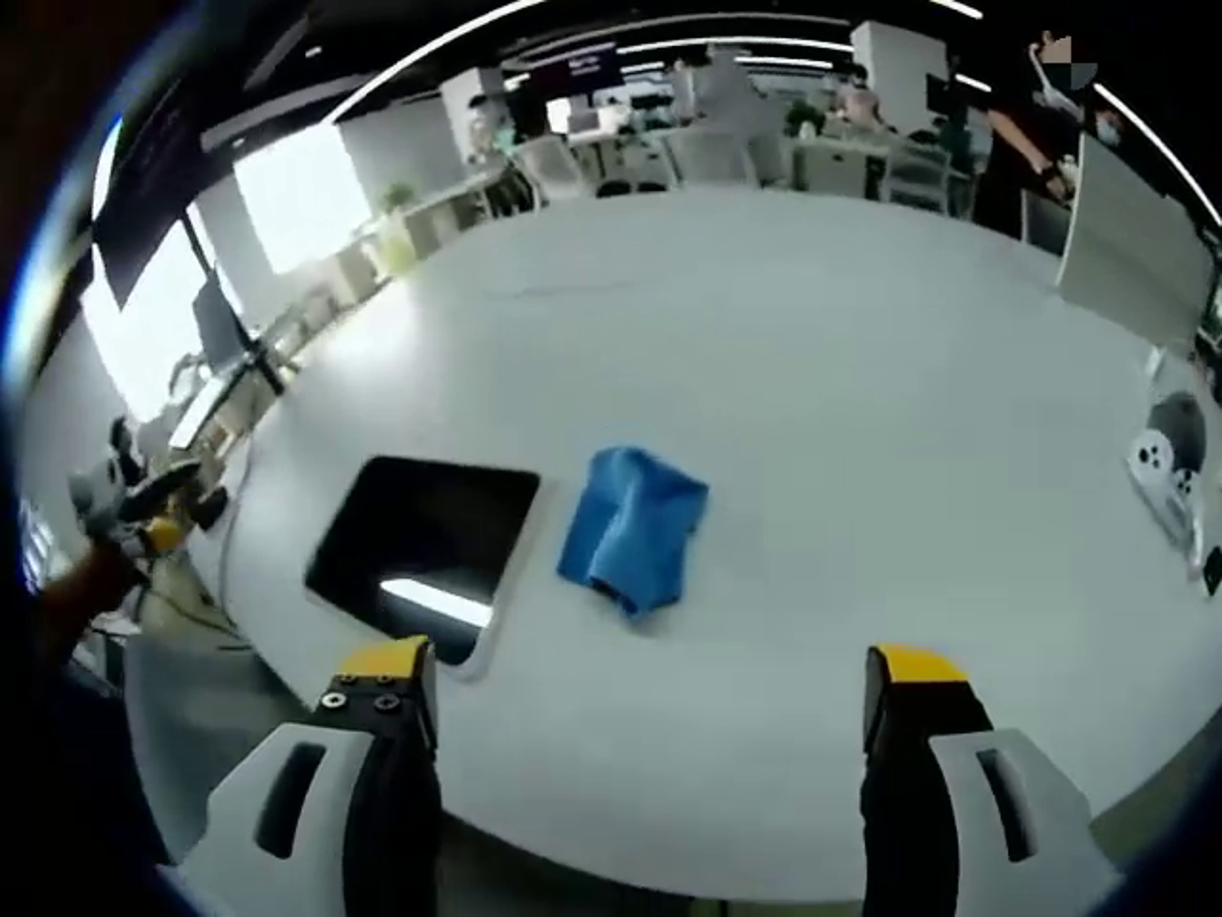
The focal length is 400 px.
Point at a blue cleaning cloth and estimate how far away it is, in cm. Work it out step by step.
Pixel: (638, 511)
Endpoints: (576, 514), (685, 550)
Apparent span = sqrt((685 - 576)**2 + (550 - 514)**2) = 115 px
Physical span ~ 7.8 cm
Depth = focal length * physical span / apparent span = 400 * 7.8 / 115 = 27.1 cm
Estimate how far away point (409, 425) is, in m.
0.40
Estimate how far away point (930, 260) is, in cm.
48.1
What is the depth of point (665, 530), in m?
0.25
